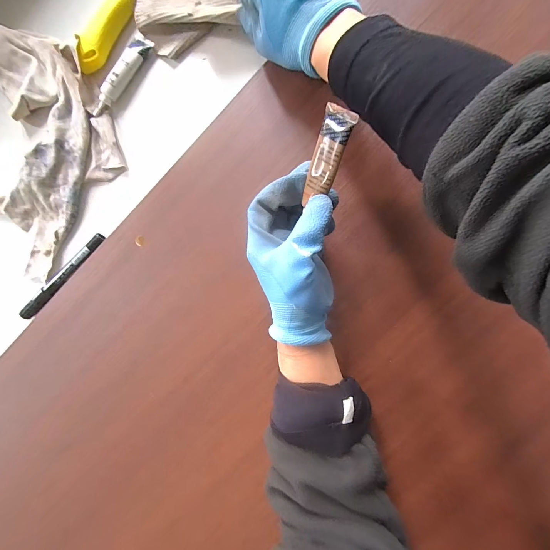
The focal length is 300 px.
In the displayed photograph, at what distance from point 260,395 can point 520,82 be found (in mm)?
341

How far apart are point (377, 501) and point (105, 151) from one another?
479 millimetres

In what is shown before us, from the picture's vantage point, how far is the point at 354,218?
1.118 ft

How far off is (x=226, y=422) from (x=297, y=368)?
0.140 meters

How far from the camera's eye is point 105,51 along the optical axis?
0.364 m

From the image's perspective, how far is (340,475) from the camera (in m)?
0.257

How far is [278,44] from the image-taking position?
292 millimetres

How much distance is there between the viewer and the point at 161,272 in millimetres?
355

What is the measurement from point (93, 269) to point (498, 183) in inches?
15.74

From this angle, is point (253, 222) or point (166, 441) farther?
point (166, 441)

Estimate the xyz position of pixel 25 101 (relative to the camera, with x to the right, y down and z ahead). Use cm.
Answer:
(-30.5, -21.2, 36.5)

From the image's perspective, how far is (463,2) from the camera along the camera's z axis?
32.4 centimetres

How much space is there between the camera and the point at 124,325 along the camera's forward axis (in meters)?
0.363

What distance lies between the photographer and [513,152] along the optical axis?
151 mm

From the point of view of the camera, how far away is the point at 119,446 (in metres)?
0.371

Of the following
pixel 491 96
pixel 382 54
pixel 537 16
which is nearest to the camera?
pixel 491 96

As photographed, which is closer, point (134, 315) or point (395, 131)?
point (395, 131)

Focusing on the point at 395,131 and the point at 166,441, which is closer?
the point at 395,131

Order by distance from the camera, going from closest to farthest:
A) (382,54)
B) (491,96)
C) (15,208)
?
(491,96) < (382,54) < (15,208)

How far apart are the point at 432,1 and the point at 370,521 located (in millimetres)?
521

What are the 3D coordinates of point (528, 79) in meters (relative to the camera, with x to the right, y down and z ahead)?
(0.129, -0.099, 0.152)

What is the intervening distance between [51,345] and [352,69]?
1.452 ft

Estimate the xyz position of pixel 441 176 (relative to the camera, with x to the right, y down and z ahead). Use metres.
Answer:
(0.103, -0.061, 0.185)
